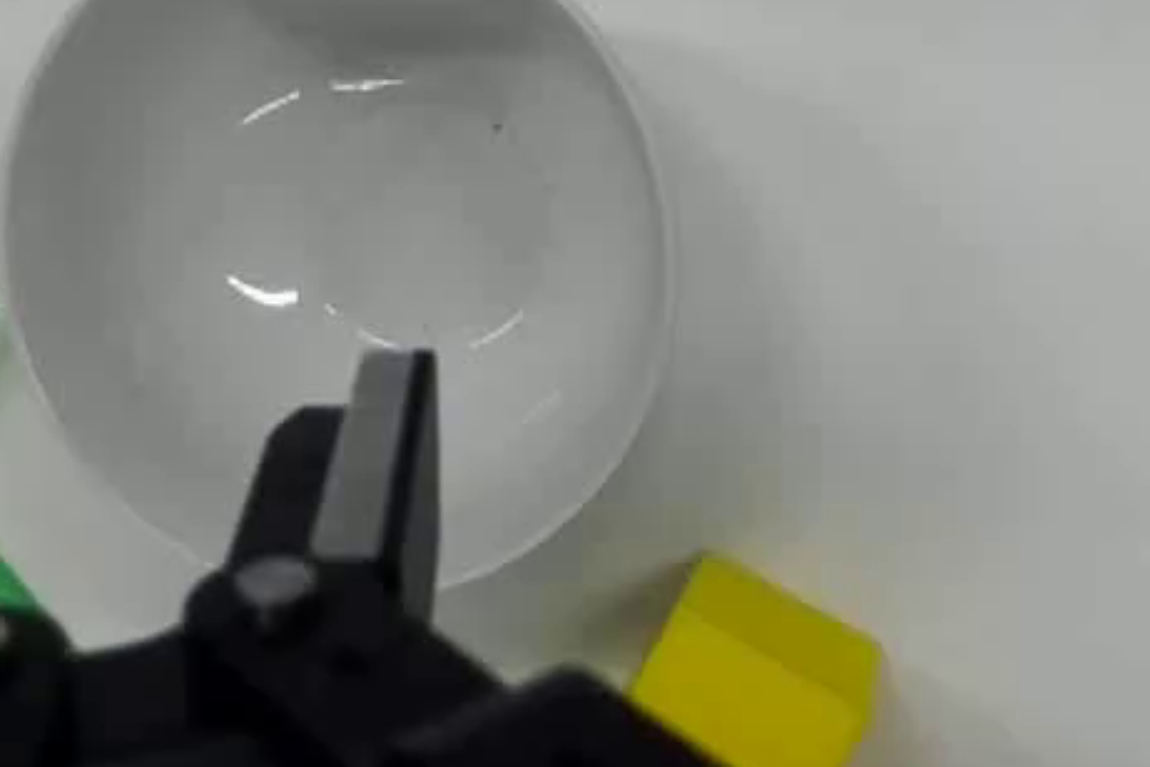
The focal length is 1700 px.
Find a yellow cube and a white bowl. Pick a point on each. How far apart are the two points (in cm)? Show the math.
Yellow cube: at (752, 683), depth ≈ 38.6 cm
White bowl: at (334, 173), depth ≈ 43.7 cm
Offset in the image plane ≈ 15.5 cm
Depth offset = 43.7 - 38.6 = 5.1 cm
Straight-line distance = sqrt(offset in the image plane^2 + depth offset^2) = sqrt(15.5^2 + 5.1^2) = 16.3 cm
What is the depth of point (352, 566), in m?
0.12
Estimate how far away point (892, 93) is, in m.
0.41
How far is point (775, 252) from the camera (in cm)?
42.5
